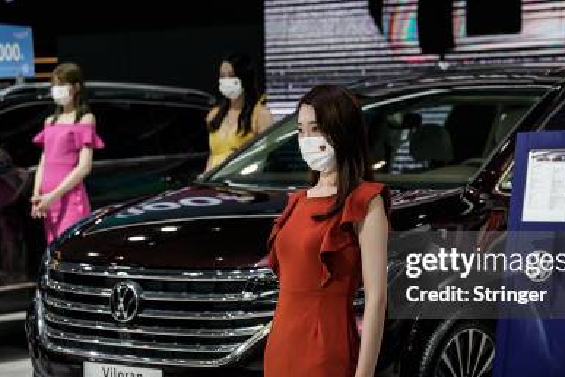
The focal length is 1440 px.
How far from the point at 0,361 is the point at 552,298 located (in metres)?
4.69

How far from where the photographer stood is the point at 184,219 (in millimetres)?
5560

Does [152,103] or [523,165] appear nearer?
[523,165]

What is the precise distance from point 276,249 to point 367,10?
8.74m

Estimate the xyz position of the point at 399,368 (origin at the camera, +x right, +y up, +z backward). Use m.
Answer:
(0.41, -0.63, -5.05)

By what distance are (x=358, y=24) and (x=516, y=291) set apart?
7794mm

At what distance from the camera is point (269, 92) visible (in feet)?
43.1

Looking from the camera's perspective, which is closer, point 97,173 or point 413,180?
point 413,180

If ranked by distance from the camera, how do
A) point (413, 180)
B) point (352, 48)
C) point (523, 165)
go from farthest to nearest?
point (352, 48)
point (413, 180)
point (523, 165)

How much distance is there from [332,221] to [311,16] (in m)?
9.24

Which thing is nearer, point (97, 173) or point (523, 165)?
point (523, 165)

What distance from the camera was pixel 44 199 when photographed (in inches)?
318

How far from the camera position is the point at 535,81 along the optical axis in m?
6.25

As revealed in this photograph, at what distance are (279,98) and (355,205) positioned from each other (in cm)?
947

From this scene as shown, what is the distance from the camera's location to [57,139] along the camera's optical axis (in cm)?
824

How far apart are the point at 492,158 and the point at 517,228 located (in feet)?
3.61

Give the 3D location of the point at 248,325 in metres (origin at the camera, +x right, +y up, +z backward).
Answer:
(-0.12, -0.48, -5.07)

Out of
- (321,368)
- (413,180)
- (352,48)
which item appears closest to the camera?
(321,368)

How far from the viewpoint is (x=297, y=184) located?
6203 mm

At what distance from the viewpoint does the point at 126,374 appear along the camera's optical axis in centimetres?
533

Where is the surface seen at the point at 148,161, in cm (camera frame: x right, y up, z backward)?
(-85, 17, -915)

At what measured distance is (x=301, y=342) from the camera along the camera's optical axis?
3.63m

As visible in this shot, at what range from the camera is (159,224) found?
5573 millimetres
